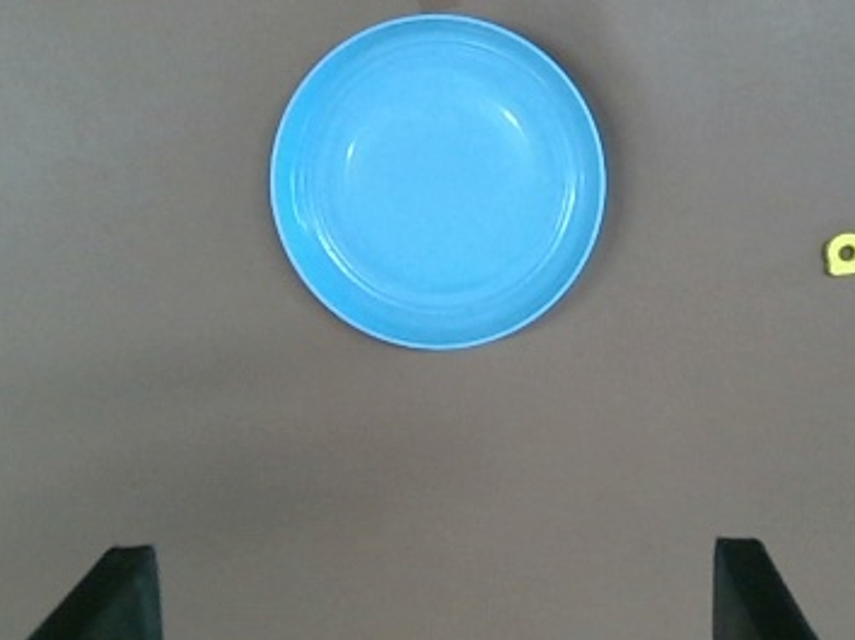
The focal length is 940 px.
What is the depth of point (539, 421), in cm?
58.6
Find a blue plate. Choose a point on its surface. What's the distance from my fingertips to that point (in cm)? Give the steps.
Where the fingertips would meet: pixel (441, 560), depth ≈ 16.4 cm
Blue plate: pixel (438, 187), depth ≈ 57.0 cm
Ahead = object depth - fingertip depth = 57.0 - 16.4 = 40.6 cm
Right of the fingertips ≈ -2.7 cm
Down from the fingertips ≈ -7.4 cm
Total distance = √(ahead² + right² + down²) = √(40.6² + (-2.7)² + (-7.4)²) = 41.4 cm
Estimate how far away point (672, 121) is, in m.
0.571
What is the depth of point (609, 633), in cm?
59.6
